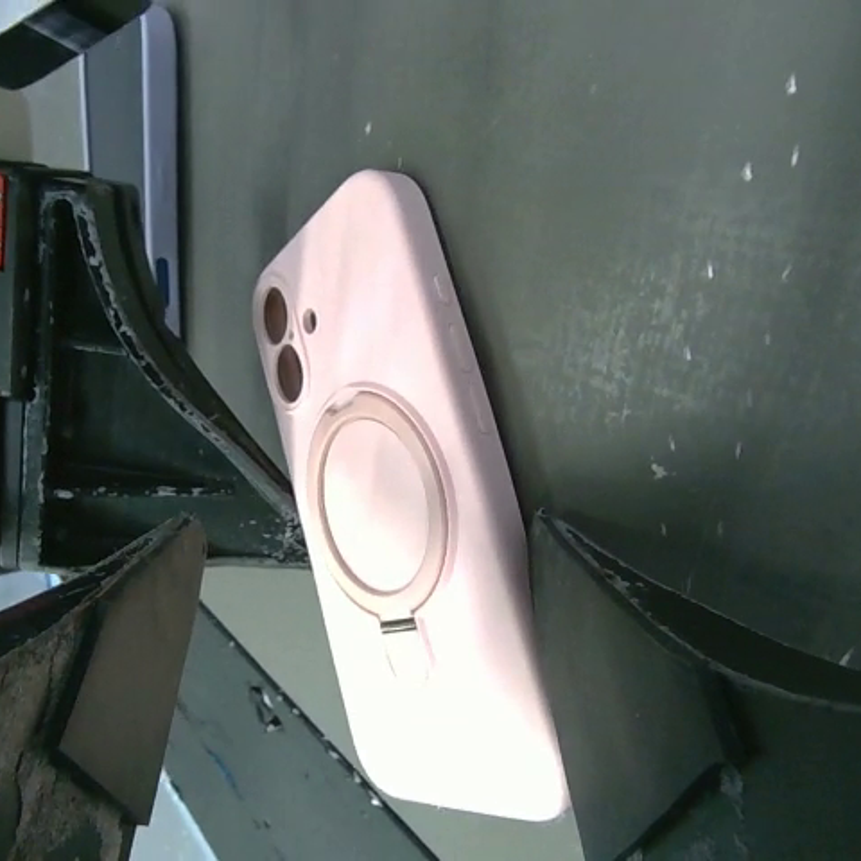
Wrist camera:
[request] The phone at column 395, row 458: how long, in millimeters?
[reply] 150 millimeters
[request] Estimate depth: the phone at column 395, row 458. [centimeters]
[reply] 16.7 centimeters
